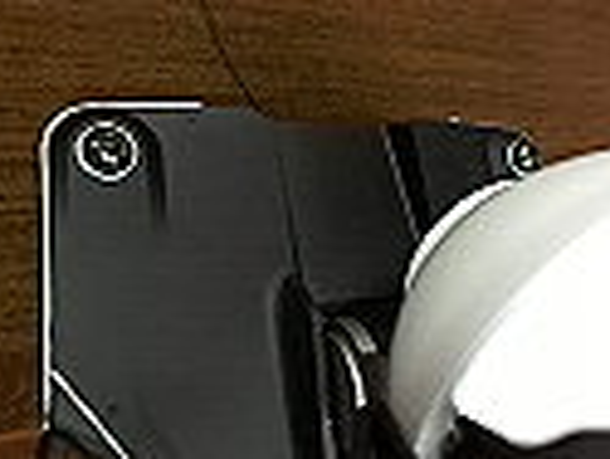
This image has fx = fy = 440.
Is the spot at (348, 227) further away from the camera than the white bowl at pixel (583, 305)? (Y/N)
Y
